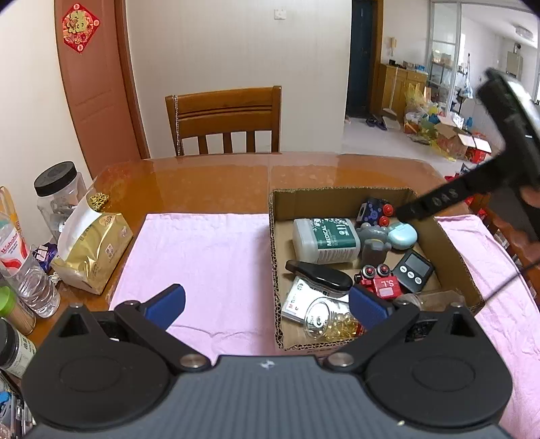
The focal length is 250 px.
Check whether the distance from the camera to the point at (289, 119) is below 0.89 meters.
no

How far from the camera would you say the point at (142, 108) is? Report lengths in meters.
1.84 meters

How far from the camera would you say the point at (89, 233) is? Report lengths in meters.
0.32 meters

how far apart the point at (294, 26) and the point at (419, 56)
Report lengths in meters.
2.83 meters

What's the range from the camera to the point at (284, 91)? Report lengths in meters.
1.80 meters

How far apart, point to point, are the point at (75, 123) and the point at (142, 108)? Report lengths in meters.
0.87 meters

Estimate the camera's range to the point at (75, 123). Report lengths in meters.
1.08 meters

